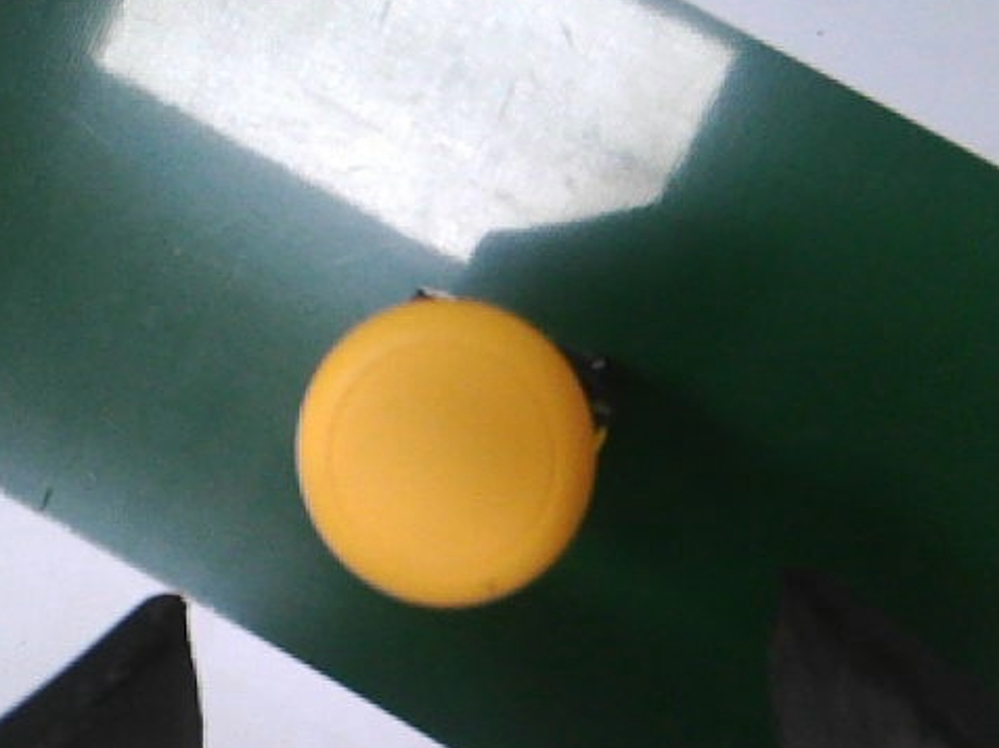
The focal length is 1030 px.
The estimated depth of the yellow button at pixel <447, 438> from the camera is 4.7 inches.
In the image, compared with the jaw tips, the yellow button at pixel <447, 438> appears higher.
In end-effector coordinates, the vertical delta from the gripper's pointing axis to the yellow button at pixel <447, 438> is 0.9 inches up.
